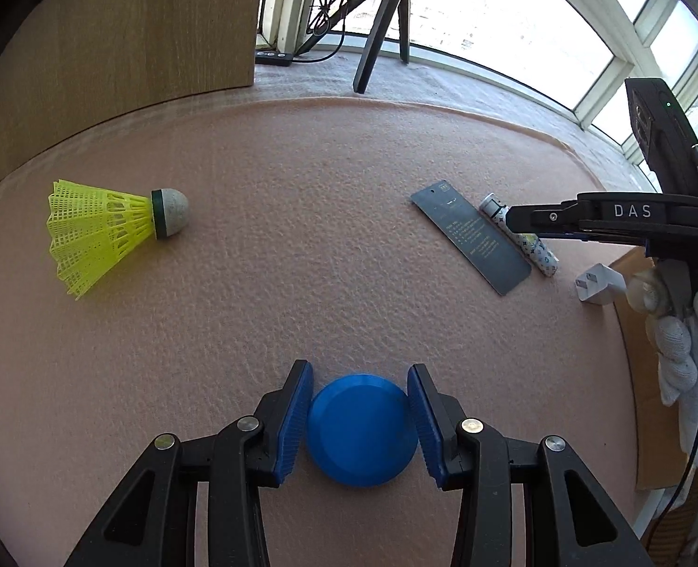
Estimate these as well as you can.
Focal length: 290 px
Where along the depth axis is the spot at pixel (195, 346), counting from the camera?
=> 12.0 cm
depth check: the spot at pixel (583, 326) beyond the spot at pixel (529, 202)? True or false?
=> false
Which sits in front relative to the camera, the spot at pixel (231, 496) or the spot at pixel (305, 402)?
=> the spot at pixel (231, 496)
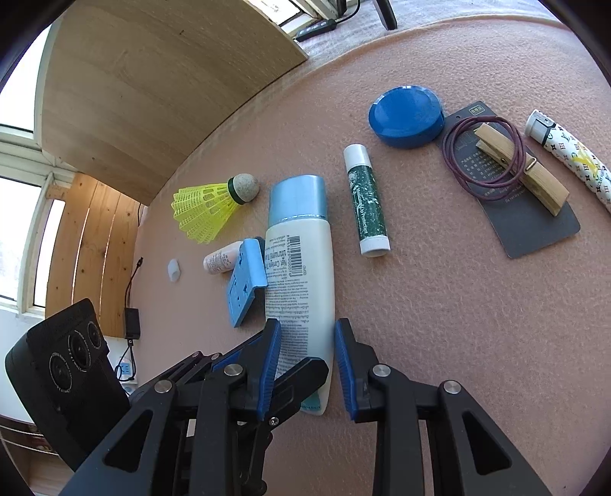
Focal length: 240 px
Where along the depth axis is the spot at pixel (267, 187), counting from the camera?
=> 19.9 cm
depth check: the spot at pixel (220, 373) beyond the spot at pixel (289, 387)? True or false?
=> false
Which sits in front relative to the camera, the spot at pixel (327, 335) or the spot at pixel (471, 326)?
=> the spot at pixel (471, 326)
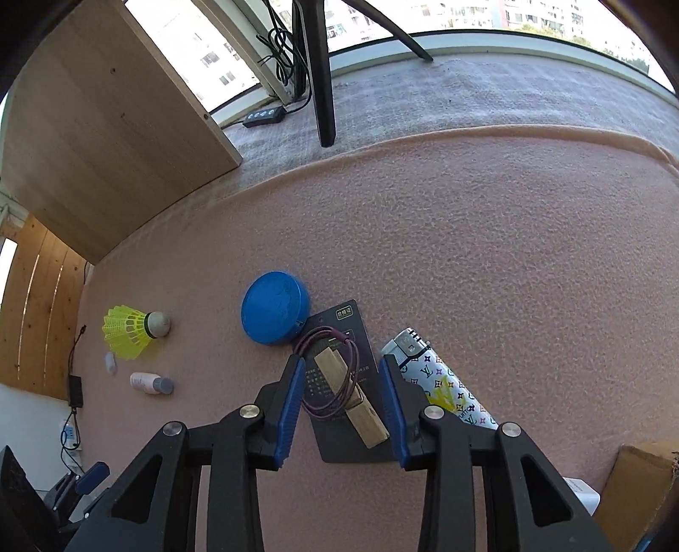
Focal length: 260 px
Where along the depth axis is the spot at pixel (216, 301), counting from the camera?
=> 20.6 cm
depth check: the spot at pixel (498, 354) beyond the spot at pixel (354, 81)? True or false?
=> false
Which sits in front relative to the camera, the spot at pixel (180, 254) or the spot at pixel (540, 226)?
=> the spot at pixel (540, 226)
